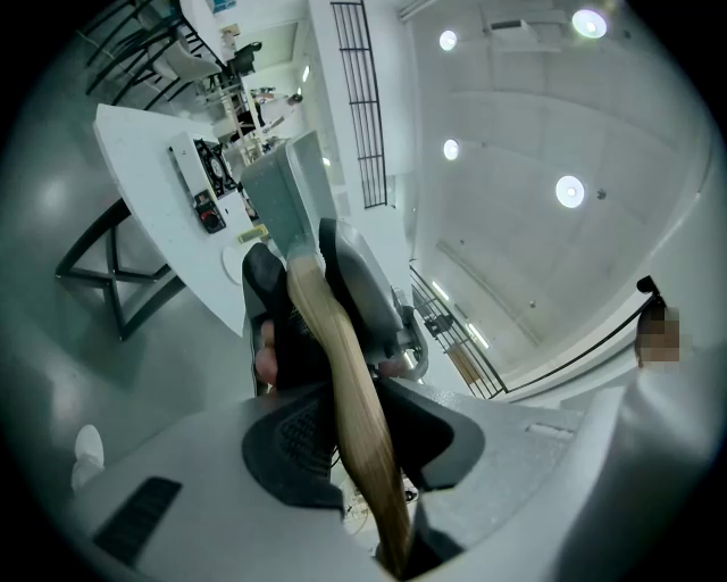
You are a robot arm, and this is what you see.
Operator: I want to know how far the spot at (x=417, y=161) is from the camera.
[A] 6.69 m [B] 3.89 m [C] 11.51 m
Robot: [B] 3.89 m
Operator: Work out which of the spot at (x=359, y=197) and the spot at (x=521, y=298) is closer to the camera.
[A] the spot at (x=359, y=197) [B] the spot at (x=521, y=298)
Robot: [B] the spot at (x=521, y=298)
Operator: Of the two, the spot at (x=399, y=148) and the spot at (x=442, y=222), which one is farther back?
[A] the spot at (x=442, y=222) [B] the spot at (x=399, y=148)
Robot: [A] the spot at (x=442, y=222)
